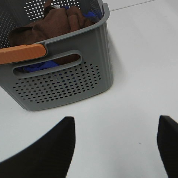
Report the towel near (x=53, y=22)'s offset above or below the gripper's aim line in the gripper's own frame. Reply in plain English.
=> 4.7 cm up in the wrist view.
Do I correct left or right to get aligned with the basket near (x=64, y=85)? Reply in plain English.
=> The basket near (x=64, y=85)? left.
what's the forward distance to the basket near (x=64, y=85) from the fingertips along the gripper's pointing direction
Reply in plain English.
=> Roughly 25.2 cm ahead of the tips.
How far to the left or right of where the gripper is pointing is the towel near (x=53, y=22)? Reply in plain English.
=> Probably 13.6 cm to the left.
